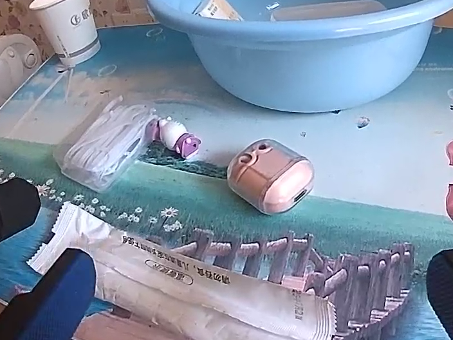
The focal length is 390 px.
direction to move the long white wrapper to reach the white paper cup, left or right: left
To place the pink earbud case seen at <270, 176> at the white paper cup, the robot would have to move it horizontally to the left in the image.
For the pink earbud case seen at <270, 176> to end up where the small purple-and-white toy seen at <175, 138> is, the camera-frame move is 2.6 inches to the left, 0.8 inches up and 2.1 inches forward.
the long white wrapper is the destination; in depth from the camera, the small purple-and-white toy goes closer
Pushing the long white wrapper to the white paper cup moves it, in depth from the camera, farther
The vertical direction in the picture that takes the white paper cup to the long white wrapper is down.
